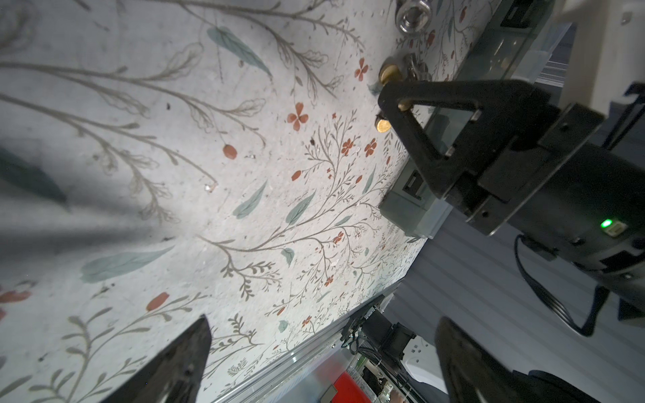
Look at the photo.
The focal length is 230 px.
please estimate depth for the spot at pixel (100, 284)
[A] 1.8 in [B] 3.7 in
[B] 3.7 in

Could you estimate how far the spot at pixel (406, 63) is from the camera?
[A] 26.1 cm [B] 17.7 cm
[B] 17.7 cm

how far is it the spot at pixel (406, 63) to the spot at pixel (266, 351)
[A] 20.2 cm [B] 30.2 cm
[B] 30.2 cm

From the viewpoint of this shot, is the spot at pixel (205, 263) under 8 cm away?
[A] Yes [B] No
[B] No

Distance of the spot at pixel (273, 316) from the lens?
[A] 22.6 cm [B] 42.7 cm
[A] 22.6 cm

